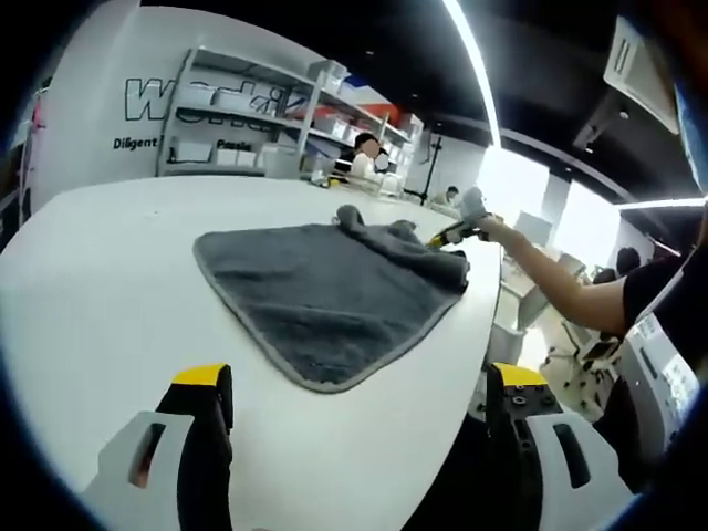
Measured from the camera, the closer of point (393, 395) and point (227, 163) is point (393, 395).
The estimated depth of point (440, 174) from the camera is five hundred twenty-two centimetres.
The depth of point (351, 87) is two hundred seventy centimetres.
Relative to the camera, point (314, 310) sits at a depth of twenty-two centimetres.
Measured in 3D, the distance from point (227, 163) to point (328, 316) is two hundred sixty centimetres.
